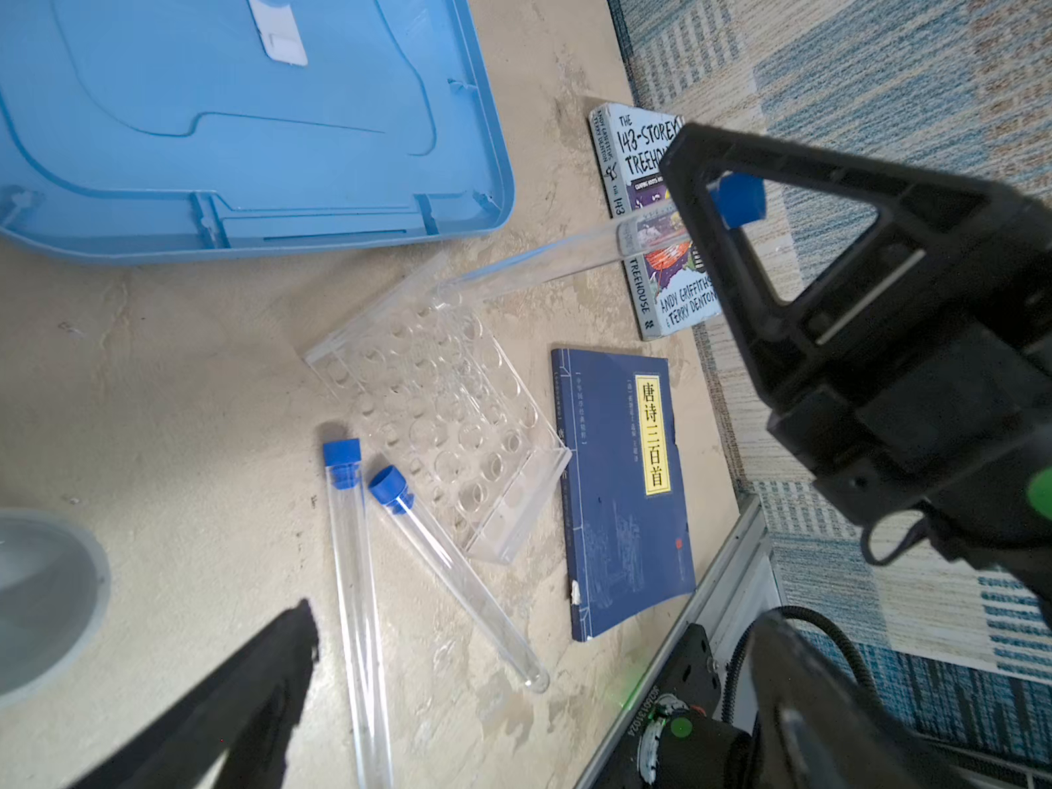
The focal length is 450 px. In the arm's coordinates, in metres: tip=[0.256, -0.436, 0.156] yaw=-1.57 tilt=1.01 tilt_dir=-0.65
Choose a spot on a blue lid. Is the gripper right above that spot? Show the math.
Blue lid: at (148, 130)
Going straight down, the gripper lands at: (298, 580)
Gap right in the picture ≈ -0.078 m
Gap up in the picture ≈ 0.157 m
Picture right, in the arm's axes = (cos(yaw), sin(yaw)) = (cos(-1.57), sin(-1.57)) = (0.001, -1.000)
Picture up, in the arm's axes = (-sin(yaw), cos(yaw)) = (1.000, 0.001)
Move = gap right · picture right + gap up · picture up = -0.078 · (0.001, -1.000) + 0.157 · (1.000, 0.001) = (0.157, 0.078) m
Target = tip + move = (0.256, -0.436) + (0.157, 0.078) = (0.413, -0.358) m
Distance to move = √(0.157² + 0.078²) = 0.175 m
Lined up (within 0.02 m)? 0.175 ≥ 0.02, so no
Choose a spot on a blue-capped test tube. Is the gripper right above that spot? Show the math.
Blue-capped test tube: at (391, 492)
Going straight down, the gripper lands at: (298, 580)
Gap right in the picture ≈ 0.032 m
Gap up in the picture ≈ 0.035 m
Picture right, in the arm's axes = (cos(yaw), sin(yaw)) = (cos(-1.57), sin(-1.57)) = (0.001, -1.000)
Picture up, in the arm's axes = (-sin(yaw), cos(yaw)) = (1.000, 0.001)
Move = gap right · picture right + gap up · picture up = 0.032 · (0.001, -1.000) + 0.035 · (1.000, 0.001) = (0.035, -0.032) m
Target = tip + move = (0.256, -0.436) + (0.035, -0.032) = (0.291, -0.468) m
Distance to move = √(0.035² + (-0.032)²) = 0.047 m
Lined up (within 0.02 m)? 0.047 ≥ 0.02, so no
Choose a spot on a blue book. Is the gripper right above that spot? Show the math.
Blue book: at (630, 561)
Going straight down, the gripper lands at: (298, 580)
Gap right in the picture ≈ 0.228 m
Gap up in the picture ≈ -0.007 m, after correcting for the viewing angle (in raw pixels, the point is above the landing spot)
Picture right, in the arm's axes = (cos(yaw), sin(yaw)) = (cos(-1.57), sin(-1.57)) = (0.001, -1.000)
Picture up, in the arm's axes = (-sin(yaw), cos(yaw)) = (1.000, 0.001)
Move = gap right · picture right + gap up · picture up = 0.228 · (0.001, -1.000) + (-0.007) · (1.000, 0.001) = (-0.007, -0.228) m
Target = tip + move = (0.256, -0.436) + (-0.007, -0.228) = (0.249, -0.664) m
Distance to move = √((-0.007)² + (-0.228)²) = 0.228 m
Lined up (within 0.02 m)? 0.228 ≥ 0.02, so no
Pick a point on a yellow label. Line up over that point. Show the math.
Yellow label: at (647, 382)
Going straight down, the gripper lands at: (298, 580)
Gap right in the picture ≈ 0.249 m
Gap up in the picture ≈ 0.125 m
Picture right, in the arm's axes = (cos(yaw), sin(yaw)) = (cos(-1.57), sin(-1.57)) = (0.001, -1.000)
Picture up, in the arm's axes = (-sin(yaw), cos(yaw)) = (1.000, 0.001)
Move = gap right · picture right + gap up · picture up = 0.249 · (0.001, -1.000) + 0.125 · (1.000, 0.001) = (0.125, -0.249) m
Target = tip + move = (0.256, -0.436) + (0.125, -0.249) = (0.381, -0.685) m
Distance to move = √(0.125² + (-0.249)²) = 0.279 m
Lined up to begin with (within 0.02 m)? 0.279 ≥ 0.02, so no
